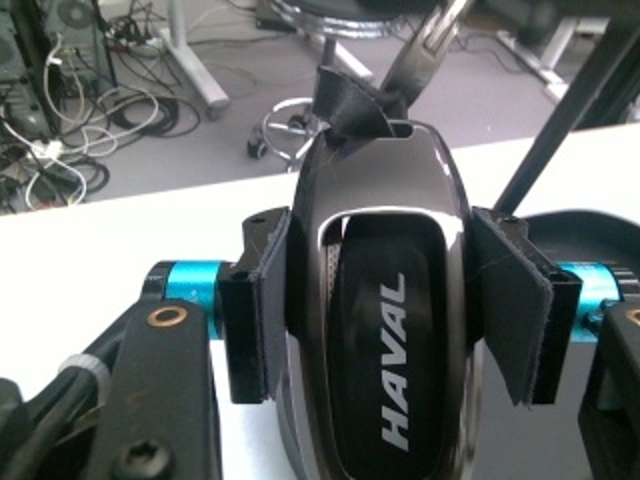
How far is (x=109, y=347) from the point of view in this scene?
0.076 meters

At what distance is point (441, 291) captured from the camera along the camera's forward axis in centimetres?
9.2

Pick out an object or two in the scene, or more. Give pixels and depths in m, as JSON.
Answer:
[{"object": "Haval key fob", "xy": [383, 331], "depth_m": 0.092}]

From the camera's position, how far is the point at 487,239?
9.3 cm

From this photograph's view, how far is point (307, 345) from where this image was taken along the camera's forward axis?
0.306ft

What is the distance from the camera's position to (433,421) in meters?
0.090

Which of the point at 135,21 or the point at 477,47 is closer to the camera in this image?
the point at 135,21

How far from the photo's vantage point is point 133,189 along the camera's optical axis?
1.153 metres

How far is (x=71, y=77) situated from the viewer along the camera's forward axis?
51.39 inches

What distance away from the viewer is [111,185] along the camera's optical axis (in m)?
1.153

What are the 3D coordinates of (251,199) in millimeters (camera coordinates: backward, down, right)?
(-315, -30, -49)

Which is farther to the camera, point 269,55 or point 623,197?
point 269,55

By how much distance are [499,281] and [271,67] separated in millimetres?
1750

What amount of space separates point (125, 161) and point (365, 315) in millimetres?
1275

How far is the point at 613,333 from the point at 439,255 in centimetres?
3.5

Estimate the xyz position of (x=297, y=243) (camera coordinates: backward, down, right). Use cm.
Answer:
(-9.9, 0.1, -0.5)

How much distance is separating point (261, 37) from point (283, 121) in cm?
63.5

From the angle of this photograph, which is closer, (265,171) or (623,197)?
(623,197)
